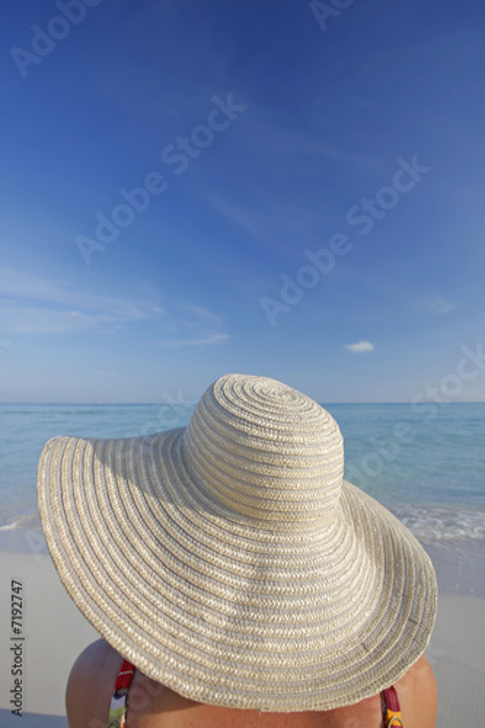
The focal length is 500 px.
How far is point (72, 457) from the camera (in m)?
0.564
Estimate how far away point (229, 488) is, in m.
0.520
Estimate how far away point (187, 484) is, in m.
0.554
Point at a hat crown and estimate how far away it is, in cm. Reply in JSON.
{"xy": [265, 450], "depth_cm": 50.6}
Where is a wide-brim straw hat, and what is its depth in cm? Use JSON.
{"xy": [239, 555], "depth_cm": 49.6}
